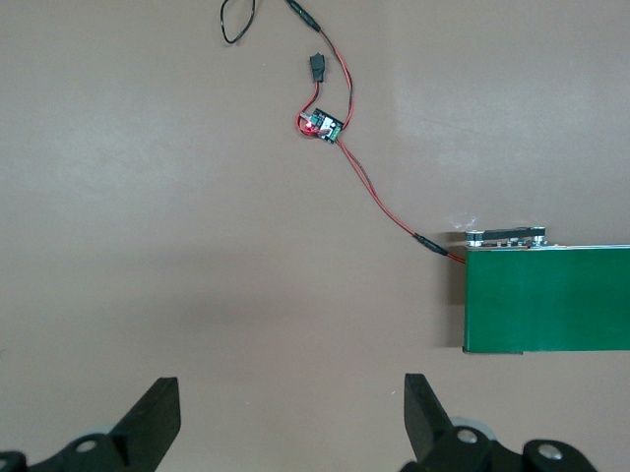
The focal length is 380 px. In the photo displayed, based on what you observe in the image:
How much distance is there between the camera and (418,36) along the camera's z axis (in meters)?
0.552

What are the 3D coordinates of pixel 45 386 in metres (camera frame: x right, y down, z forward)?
(-0.483, 0.261, 0.671)

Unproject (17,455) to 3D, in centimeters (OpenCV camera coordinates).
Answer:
(-7.7, 5.5, 9.8)

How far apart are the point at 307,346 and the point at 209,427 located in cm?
23.3

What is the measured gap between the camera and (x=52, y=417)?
679 mm

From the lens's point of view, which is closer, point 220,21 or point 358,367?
point 220,21

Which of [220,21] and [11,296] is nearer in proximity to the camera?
[220,21]

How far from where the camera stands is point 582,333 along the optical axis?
0.531m

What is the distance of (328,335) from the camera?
0.629 m

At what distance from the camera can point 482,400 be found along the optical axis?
0.630 m

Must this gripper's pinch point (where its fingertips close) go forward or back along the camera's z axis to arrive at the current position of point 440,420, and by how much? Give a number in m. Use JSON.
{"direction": "back", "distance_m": 0.049}

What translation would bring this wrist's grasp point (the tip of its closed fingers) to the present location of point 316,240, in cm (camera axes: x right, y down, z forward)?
(0.8, -6.2, 44.2)

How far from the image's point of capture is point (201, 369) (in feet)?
2.135

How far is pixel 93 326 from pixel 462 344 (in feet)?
2.041

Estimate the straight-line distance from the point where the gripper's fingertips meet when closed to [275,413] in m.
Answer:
0.549

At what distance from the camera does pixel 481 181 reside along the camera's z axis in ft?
1.895

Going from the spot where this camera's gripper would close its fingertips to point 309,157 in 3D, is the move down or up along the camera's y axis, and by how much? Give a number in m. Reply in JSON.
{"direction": "up", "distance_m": 0.189}

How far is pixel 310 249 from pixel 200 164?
21.9cm

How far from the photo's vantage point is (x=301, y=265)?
2.014 ft

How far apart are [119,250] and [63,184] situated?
138 millimetres

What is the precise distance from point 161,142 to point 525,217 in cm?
57.6

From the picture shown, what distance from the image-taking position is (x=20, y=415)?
2.236ft

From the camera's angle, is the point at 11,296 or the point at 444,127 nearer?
the point at 444,127

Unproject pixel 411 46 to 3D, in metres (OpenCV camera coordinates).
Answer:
(0.137, -0.284, 0.555)

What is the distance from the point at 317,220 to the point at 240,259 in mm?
139
